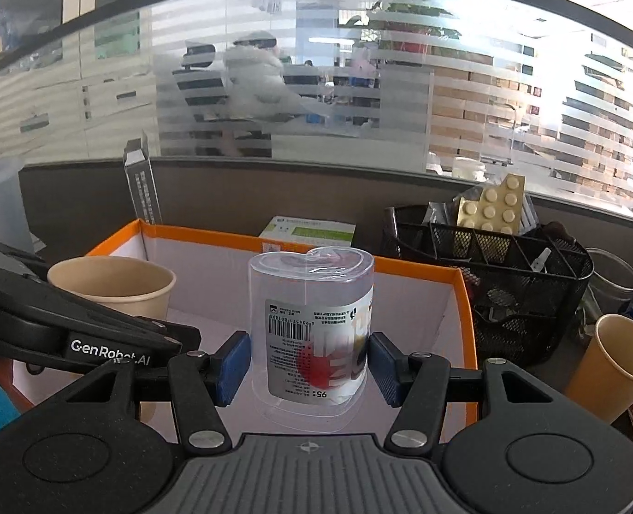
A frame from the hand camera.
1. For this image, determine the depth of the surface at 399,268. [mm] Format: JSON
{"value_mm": 245}
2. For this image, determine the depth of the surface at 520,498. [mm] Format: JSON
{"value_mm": 37}
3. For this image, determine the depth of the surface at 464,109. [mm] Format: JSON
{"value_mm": 292}
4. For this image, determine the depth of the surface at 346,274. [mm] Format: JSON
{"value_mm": 120}
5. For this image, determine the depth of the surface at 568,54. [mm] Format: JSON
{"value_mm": 229}
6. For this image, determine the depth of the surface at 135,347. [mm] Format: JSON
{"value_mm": 116}
